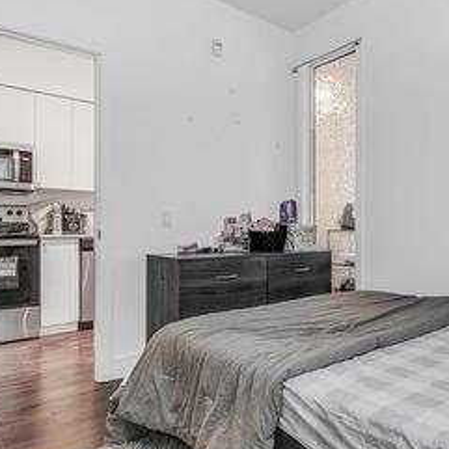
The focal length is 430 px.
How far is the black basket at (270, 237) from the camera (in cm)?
322.5
